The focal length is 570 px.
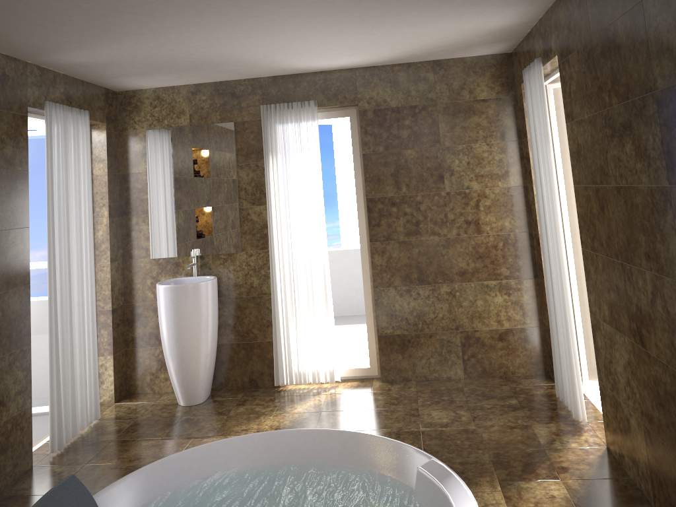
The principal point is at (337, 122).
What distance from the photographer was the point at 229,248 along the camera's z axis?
4660 millimetres

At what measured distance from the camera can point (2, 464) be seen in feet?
10.5

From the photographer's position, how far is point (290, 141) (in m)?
4.71

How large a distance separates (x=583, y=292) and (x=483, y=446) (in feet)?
5.15

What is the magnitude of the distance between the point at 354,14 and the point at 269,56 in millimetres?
1033

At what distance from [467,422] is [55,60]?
3525mm

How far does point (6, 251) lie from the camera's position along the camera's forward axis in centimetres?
338

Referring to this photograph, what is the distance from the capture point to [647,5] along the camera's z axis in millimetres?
2172

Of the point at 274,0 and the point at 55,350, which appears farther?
the point at 55,350

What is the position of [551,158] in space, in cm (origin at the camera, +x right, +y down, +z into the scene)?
(135, 23, 361)

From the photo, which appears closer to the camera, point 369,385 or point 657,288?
point 657,288

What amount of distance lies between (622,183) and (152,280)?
3.68 metres

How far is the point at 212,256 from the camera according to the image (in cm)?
468

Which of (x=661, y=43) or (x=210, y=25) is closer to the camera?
(x=661, y=43)

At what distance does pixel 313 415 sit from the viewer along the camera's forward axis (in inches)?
153

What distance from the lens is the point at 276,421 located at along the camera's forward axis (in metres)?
3.83

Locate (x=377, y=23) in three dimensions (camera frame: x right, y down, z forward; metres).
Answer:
(0.24, -0.61, 3.50)

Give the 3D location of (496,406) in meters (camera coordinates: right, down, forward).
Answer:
(1.05, 1.89, 3.78)

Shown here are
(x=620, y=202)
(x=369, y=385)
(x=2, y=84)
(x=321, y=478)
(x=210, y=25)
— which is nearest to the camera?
(x=620, y=202)

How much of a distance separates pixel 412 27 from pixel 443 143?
1.27 metres

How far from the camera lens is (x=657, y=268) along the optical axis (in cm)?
229

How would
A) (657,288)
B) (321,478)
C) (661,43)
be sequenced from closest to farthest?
(661,43) < (657,288) < (321,478)

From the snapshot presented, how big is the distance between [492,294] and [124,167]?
3182 millimetres
